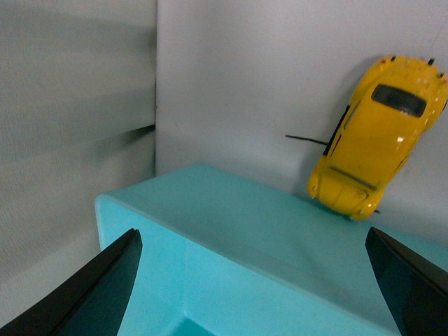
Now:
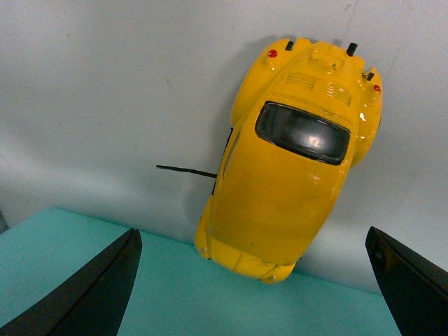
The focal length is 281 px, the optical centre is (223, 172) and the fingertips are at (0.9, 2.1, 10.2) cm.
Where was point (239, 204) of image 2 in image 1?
[356, 139]
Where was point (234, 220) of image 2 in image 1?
[351, 150]
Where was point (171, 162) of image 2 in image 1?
[296, 133]
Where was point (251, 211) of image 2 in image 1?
[364, 143]
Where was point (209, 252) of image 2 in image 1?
[318, 189]
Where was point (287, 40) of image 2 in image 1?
[391, 56]
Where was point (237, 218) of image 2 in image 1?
[354, 149]
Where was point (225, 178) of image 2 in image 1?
[347, 126]
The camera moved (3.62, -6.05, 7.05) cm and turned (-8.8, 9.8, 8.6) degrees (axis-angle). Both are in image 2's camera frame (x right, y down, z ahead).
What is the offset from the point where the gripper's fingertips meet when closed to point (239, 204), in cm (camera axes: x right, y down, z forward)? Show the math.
Same point in image 1: (356, 139)
Lens distortion: small
With the camera's turn undone = (356, 139) rotated by (8.8, -9.8, -8.6) degrees = (295, 82)
Shift in y = 82 - 204 = -122 px
Pixels from centre = 82 - 172 = -90 px
Depth = (focal length * move down - pixels from centre * move ahead) / shift = (281 * (-6.05) - (-90) * 7.05) / (-122) = (-1700.05 - (-634.5)) / (-122) = -1065.55 / (-122) = 8.7 cm
Right of the camera = (x - centre x) * depth / focal length = (239 - 223) * 8.7 / 281 = 0.5 cm
Down from the camera = (y - centre y) * depth / focal length = (204 - 172) * 8.7 / 281 = 1.0 cm
From the fingertips = (right, down, depth) - fingertips = (0.5, 1.0, 8.7) - (0.9, 2.1, 10.2) = (-0.4, -1.1, -1.5) cm
Between the fingers? maybe
